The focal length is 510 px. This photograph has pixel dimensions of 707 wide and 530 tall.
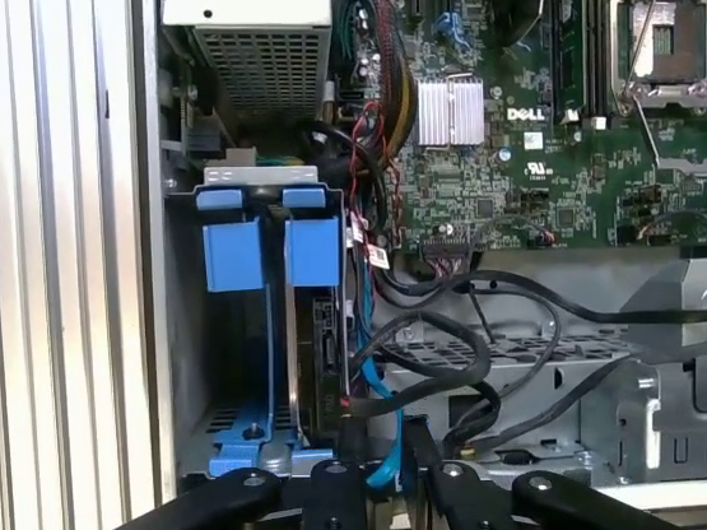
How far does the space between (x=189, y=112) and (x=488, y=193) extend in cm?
21.0

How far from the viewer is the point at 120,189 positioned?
1.106ft

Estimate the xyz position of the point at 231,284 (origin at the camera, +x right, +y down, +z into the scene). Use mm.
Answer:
(-47, 8, 194)

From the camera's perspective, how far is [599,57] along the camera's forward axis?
34.9 cm

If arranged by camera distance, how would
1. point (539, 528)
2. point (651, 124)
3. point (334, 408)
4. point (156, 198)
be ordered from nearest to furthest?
point (539, 528), point (156, 198), point (334, 408), point (651, 124)

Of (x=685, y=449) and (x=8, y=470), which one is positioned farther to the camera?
(x=8, y=470)

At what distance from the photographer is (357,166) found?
273mm

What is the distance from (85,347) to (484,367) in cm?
27.6

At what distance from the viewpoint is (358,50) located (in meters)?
0.332

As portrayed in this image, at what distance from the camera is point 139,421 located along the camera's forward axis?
1.094ft

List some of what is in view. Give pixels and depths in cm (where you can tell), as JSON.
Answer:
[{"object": "thin blue wire", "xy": [396, 435]}, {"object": "disk", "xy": [315, 345], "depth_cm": 20.3}, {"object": "black wire", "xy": [445, 367]}]

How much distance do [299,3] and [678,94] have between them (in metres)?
0.296

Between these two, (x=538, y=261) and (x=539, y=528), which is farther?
(x=538, y=261)

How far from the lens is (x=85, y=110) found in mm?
335

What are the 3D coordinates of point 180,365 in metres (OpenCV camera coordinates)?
(-0.075, 0.043, 0.215)

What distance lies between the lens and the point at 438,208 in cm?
34.2

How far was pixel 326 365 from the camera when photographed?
20.3 centimetres
